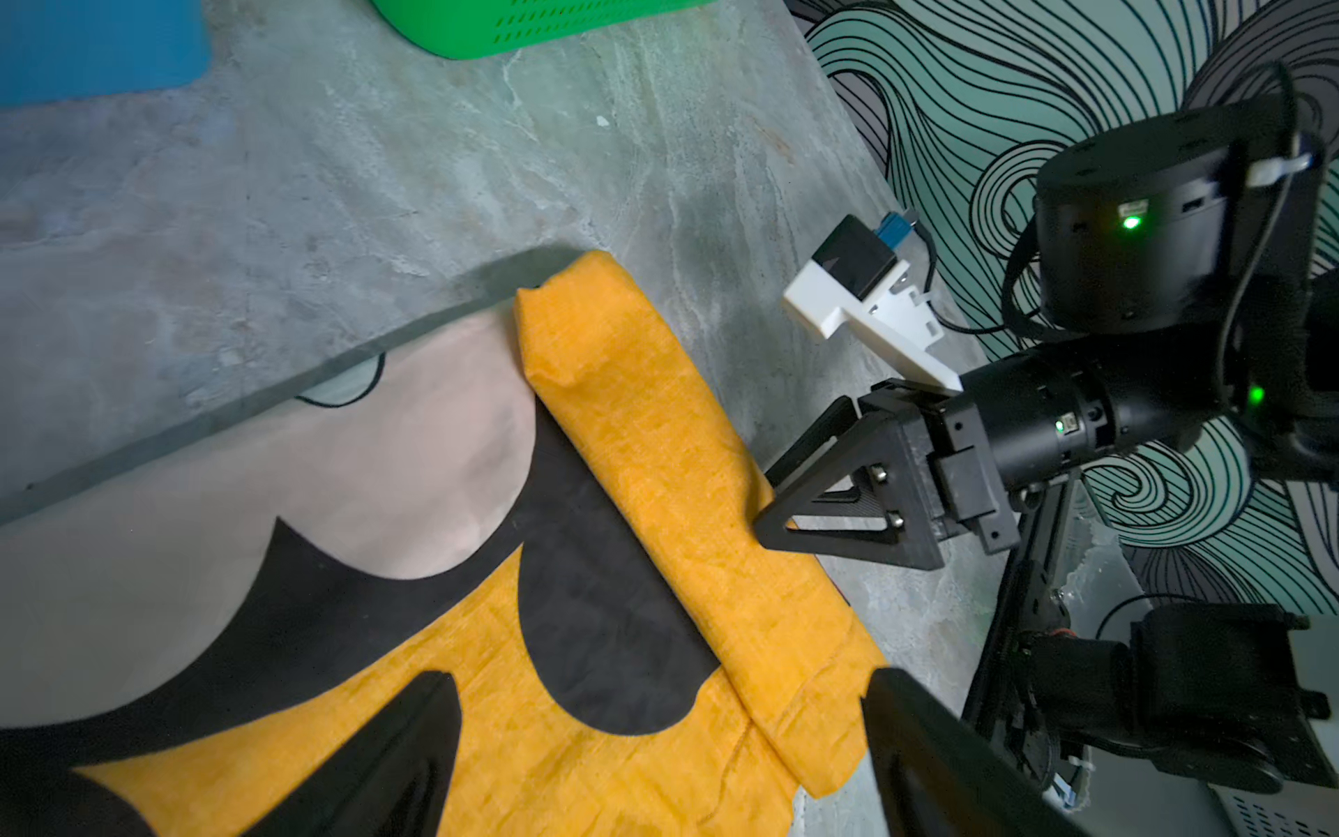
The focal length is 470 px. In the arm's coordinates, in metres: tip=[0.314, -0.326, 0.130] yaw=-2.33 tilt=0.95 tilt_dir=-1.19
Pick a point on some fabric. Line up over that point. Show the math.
Fabric: pixel (388, 533)
Spot straight below the gripper: (517, 647)
Gap right in the picture ≈ -0.054 m
Gap up in the picture ≈ 0.040 m
Picture right, in the arm's axes = (cos(yaw), sin(yaw)) = (cos(-2.33), sin(-2.33)) = (-0.688, -0.725)
Picture up, in the arm's axes = (-sin(yaw), cos(yaw)) = (0.725, -0.688)
Move = gap right × picture right + gap up × picture up = -0.054 × (-0.688, -0.725) + 0.040 × (0.725, -0.688) = (0.066, 0.012) m
Goal = tip + move = (0.314, -0.326) + (0.066, 0.012) = (0.380, -0.314) m
Distance to move = √(0.066² + 0.012²) = 0.067 m
Already lined up (within 0.02 m)? 0.067 ≥ 0.02, so no
